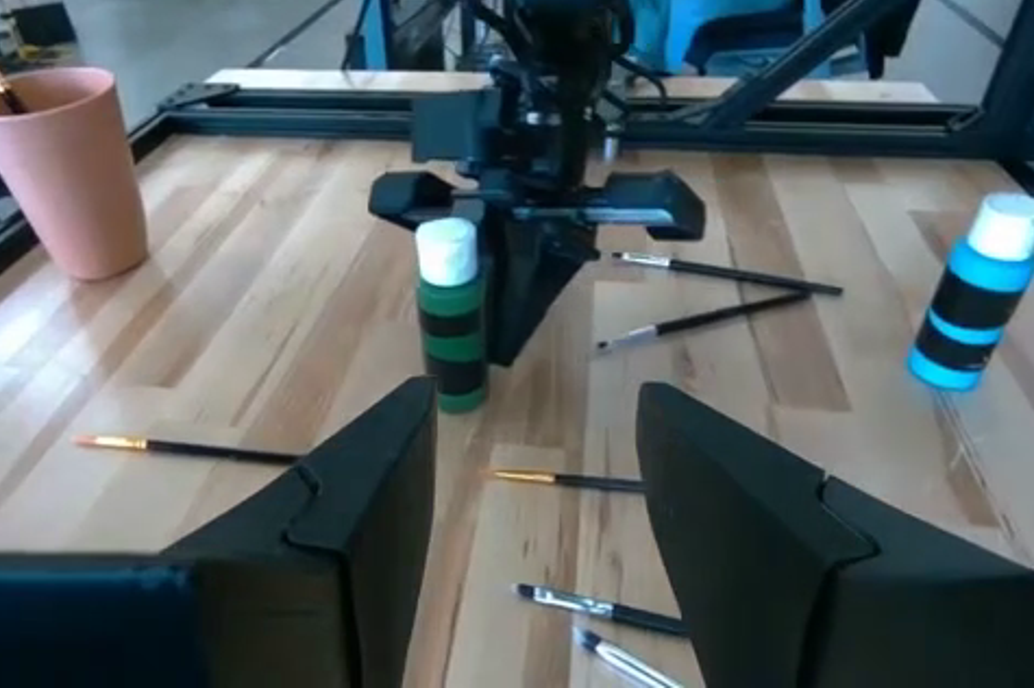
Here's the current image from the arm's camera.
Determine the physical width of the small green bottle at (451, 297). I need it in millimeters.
Something like 29 mm.
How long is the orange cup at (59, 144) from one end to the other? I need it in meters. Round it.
Roughly 0.13 m.
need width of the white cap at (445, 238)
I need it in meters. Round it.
Around 0.03 m, I'd say.
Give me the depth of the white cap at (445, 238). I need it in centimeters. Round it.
The depth is 31 cm.
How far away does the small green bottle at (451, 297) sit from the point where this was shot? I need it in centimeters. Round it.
Its depth is about 32 cm.
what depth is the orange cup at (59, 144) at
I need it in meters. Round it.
0.41 m from the camera.
